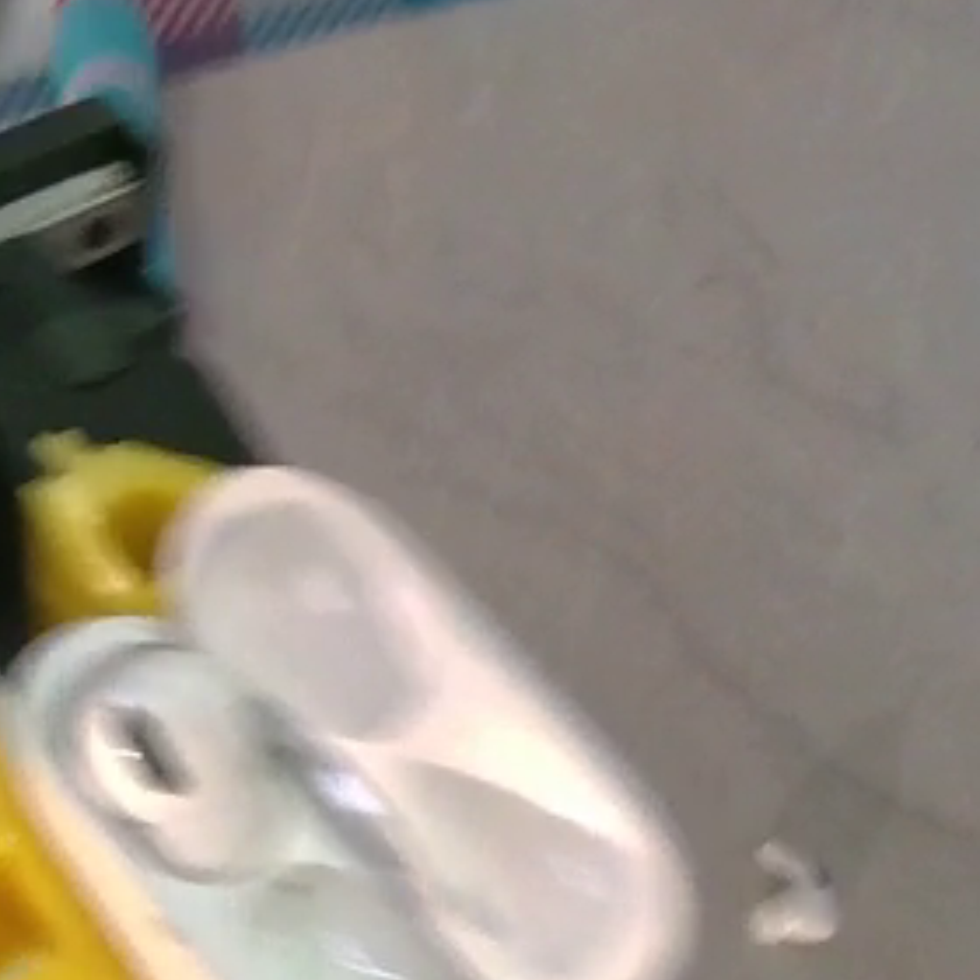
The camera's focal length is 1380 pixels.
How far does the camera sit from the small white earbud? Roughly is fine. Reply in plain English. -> Roughly 13 cm.
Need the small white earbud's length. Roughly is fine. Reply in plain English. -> I'd put the small white earbud at 2 cm.
